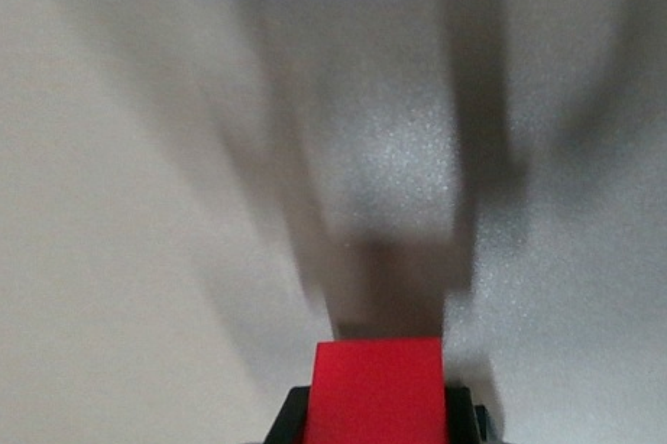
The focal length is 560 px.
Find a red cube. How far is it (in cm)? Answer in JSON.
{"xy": [378, 428], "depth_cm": 13.6}
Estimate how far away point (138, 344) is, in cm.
18.9
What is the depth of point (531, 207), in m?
0.146
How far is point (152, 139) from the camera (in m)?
0.138
